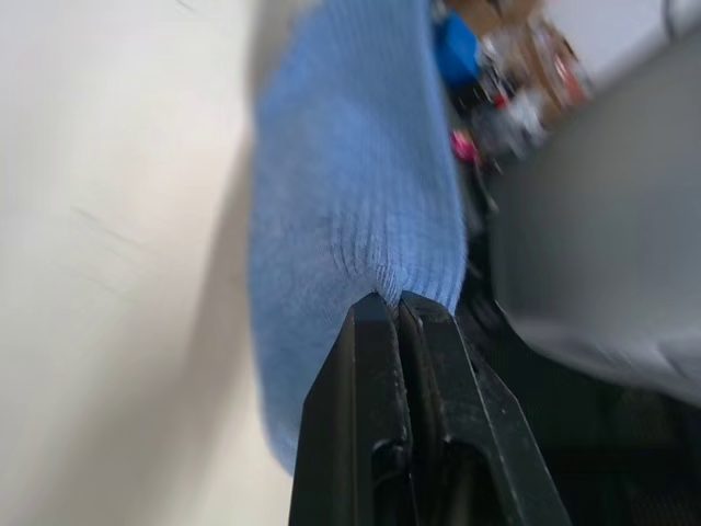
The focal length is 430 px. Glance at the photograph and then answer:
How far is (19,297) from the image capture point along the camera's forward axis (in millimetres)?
106

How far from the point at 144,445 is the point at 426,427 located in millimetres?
88

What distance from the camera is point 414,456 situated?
0.209ft

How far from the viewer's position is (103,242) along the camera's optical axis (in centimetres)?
12.2

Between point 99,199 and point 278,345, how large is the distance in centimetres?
6.8

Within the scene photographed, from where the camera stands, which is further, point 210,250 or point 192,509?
point 210,250

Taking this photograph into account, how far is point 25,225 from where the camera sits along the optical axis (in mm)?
111

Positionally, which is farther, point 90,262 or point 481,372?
point 90,262

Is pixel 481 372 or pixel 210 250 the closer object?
pixel 481 372

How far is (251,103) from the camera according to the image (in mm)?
177

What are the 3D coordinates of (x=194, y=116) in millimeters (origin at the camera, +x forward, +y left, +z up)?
(156, 56, 53)

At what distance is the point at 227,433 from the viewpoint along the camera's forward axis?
13.0 cm

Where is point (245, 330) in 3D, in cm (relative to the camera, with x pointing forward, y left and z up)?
(14.4, 3.5, -2.3)

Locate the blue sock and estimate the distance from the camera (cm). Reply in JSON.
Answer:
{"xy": [351, 209], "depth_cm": 11.2}

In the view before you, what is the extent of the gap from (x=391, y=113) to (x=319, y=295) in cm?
5.3

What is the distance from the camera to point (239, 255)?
0.151 metres

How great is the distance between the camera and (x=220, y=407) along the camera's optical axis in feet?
0.430

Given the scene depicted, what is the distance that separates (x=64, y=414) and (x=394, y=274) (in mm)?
87
